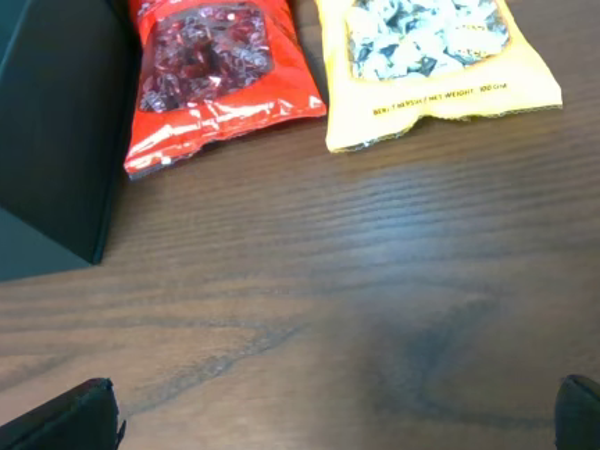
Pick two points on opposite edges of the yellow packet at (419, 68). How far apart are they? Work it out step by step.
Physical span ≈ 10.5 cm
Endpoints: (327, 75), (542, 61)
Span in pixels = √((542 - 327)² + (75 - 61)²) = 215 px
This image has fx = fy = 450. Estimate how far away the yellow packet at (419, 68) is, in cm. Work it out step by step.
Distance = focal length · physical span / span in pixels = 450 · 10.5 / 215 = 22.0 cm
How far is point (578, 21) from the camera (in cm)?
24.4
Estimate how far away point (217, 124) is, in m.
0.231
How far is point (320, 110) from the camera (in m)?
0.231
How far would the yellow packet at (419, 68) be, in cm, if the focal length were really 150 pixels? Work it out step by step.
Distance = focal length · physical span / span in pixels = 150 · 10.5 / 215 = 7.3 cm
